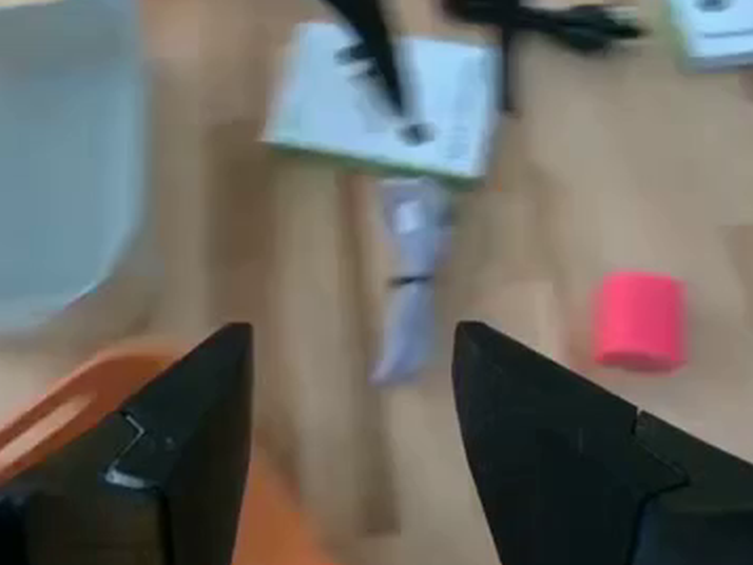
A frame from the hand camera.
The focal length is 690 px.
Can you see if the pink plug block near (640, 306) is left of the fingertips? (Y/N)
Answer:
N
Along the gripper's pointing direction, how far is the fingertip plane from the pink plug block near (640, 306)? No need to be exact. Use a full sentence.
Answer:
The approach-axis offset between the TCP and the pink plug block near (640, 306) is 0.18 meters.
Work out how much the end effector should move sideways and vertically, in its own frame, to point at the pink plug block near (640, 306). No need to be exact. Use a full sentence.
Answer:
The sideways and vertical offset from the gripper's axis to the pink plug block near (640, 306) is 0.14 meters right and 0.08 meters down.
